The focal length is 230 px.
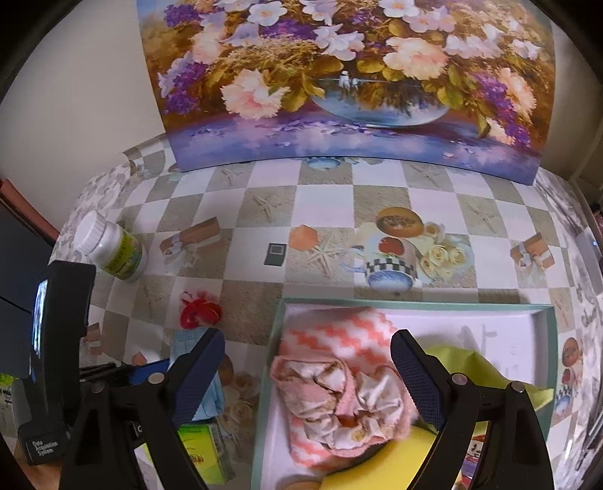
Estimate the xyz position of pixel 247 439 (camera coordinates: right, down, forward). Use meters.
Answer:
(-0.052, 0.158, 0.162)

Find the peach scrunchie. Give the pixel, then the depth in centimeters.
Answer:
[339, 399], 12.5 centimeters

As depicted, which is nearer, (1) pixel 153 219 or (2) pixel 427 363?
(2) pixel 427 363

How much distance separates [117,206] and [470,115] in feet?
1.96

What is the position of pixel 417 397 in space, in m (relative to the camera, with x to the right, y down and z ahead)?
(0.046, 0.054, 0.076)

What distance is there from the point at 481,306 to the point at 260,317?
203 mm

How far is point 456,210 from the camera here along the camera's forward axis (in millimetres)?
226

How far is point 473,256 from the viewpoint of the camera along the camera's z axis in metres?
0.20

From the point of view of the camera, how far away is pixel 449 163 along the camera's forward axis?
0.823 ft

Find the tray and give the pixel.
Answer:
[542,313]

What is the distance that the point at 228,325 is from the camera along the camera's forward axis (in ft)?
0.69

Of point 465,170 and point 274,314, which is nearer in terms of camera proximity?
point 274,314

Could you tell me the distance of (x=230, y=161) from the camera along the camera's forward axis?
302 mm

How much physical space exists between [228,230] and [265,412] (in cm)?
19.4

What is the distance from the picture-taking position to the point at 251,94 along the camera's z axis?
0.22 meters

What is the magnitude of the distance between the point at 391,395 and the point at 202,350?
108 millimetres

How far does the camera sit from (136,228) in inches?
11.38

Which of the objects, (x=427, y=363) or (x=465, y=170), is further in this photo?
(x=465, y=170)

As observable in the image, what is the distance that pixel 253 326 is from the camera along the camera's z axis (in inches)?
8.15
